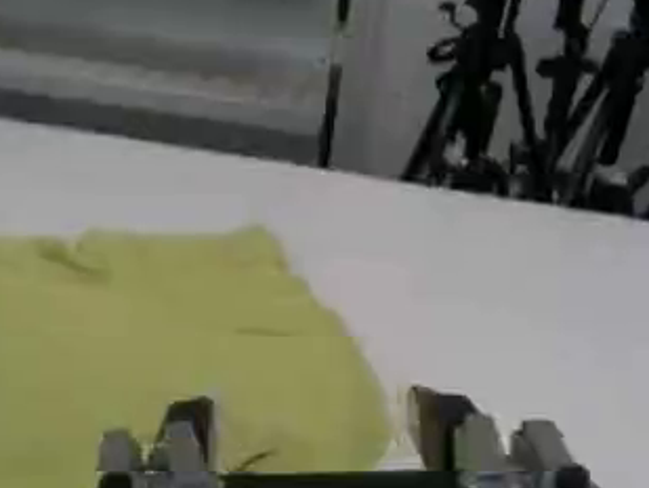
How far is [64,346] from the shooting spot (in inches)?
15.60

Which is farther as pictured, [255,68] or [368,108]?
[368,108]

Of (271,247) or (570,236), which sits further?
(570,236)

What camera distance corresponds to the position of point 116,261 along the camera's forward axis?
19.30 inches

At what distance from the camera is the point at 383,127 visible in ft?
5.497

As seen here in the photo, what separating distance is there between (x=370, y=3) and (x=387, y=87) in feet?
0.680

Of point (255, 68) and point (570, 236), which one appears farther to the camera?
point (255, 68)

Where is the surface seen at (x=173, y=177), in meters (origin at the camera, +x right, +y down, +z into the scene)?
(-0.144, -0.062, 0.660)

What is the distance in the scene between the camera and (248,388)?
384 millimetres

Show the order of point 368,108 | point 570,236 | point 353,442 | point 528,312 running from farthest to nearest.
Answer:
point 368,108, point 570,236, point 528,312, point 353,442

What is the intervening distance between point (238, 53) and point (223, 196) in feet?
3.048

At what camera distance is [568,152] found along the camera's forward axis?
1285mm

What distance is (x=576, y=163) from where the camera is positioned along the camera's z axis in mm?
1273

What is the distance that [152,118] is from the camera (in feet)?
5.004

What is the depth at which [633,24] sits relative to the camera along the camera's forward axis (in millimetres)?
1231

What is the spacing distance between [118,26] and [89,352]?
1295mm

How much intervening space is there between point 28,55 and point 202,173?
0.797 meters

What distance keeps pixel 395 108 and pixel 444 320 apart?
48.46 inches

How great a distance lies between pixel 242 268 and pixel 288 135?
1024mm

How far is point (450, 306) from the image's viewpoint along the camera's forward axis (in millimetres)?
504

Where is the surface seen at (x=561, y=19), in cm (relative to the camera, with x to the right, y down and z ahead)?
(39.6, -37.3, 118.4)

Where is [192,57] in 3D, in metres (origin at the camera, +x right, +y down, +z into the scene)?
(-0.269, -0.375, 1.412)

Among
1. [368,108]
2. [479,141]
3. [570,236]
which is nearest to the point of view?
[570,236]
